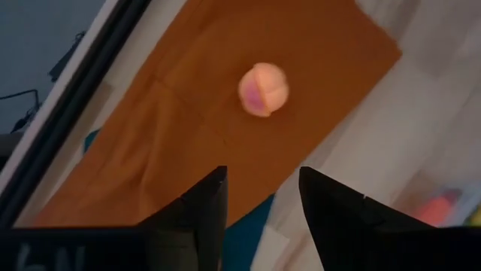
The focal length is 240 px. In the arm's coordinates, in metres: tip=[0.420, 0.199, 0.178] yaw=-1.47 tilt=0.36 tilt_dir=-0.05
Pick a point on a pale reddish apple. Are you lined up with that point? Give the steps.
Pale reddish apple: pixel (264, 89)
Going straight down, the gripper lands at: (242, 155)
Gap right in the image ≈ 0.019 m
Gap up in the image ≈ 0.069 m
Image right, in the arm's axes = (cos(yaw), sin(yaw)) = (cos(-1.47), sin(-1.47)) = (0.101, -0.995)
Image up, in the arm's axes = (-sin(yaw), cos(yaw)) = (0.995, 0.101)
Move = gap right × image right + gap up × image up = 0.019 × (0.101, -0.995) + 0.069 × (0.995, 0.101) = (0.071, -0.012) m
Goal = tip + move = (0.420, 0.199) + (0.071, -0.012) = (0.491, 0.187) m
Distance to move = √(0.071² + (-0.012)²) = 0.072 m
Lined up (within 0.02 m)? 0.072 ≥ 0.02, so no
